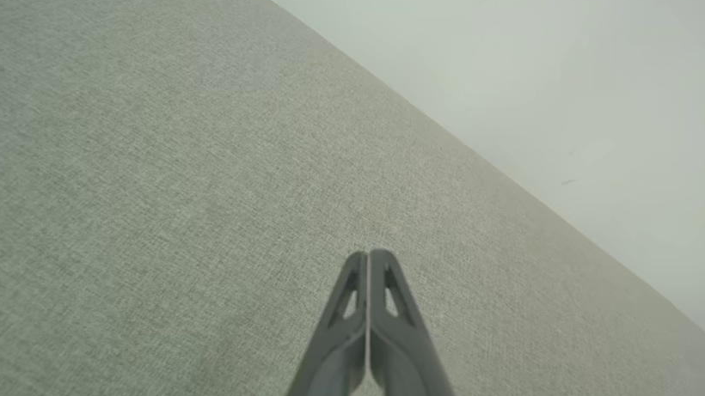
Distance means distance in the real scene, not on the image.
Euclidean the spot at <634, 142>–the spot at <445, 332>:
0.526 m
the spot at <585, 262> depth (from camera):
0.395 m
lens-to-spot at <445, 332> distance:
0.221 m
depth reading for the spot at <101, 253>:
0.162 m
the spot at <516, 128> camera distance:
0.614 m
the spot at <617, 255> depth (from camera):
0.667 m
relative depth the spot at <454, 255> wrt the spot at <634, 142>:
-0.314 m
